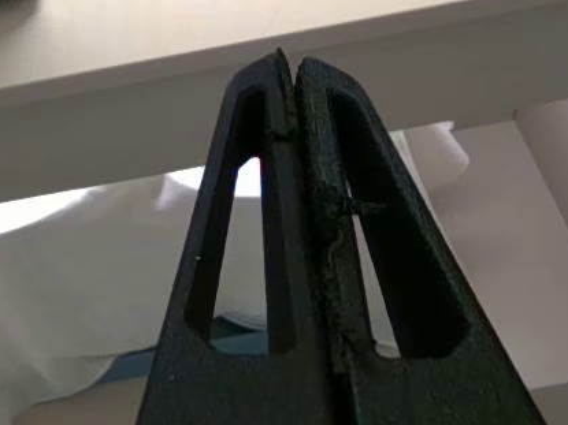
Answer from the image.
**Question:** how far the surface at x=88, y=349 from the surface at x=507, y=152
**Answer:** roughly 53.0 centimetres

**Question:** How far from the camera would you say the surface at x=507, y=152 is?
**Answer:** roughly 105.1 centimetres

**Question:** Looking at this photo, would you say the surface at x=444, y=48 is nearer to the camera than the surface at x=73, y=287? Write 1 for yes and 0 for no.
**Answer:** 1

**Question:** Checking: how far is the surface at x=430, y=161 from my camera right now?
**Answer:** roughly 83.6 centimetres

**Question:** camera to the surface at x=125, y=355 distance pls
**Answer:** roughly 88.4 centimetres

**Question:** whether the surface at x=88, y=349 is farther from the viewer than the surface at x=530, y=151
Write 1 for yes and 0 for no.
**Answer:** 0

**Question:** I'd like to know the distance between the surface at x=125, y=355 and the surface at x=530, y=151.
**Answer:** roughly 51.7 centimetres

